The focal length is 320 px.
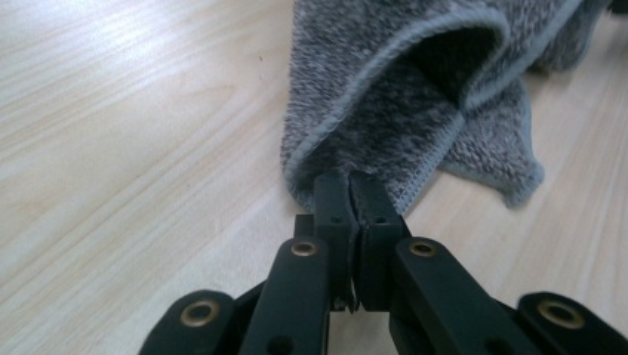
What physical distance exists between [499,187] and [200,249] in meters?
0.116

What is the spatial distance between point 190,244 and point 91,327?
36mm

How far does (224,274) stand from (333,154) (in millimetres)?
53

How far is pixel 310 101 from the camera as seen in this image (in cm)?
11.6

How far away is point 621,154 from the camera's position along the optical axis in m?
0.148

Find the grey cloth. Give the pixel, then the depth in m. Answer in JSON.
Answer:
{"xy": [400, 104], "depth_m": 0.117}

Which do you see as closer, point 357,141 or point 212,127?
point 357,141

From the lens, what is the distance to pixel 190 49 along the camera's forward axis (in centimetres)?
15.7

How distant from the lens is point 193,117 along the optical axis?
13.6cm

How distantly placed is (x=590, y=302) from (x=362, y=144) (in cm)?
9.8

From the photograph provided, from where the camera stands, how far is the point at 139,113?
5.30 inches

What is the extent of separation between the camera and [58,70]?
14.2 centimetres

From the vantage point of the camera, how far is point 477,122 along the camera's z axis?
0.126m

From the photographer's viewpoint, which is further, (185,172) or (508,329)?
(185,172)

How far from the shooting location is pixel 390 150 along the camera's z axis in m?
0.109

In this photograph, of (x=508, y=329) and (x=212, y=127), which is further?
(x=212, y=127)

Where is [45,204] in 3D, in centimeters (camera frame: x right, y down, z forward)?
(-9.3, 1.0, 11.1)

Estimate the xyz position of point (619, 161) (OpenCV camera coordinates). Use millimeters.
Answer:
(141, -7, 146)
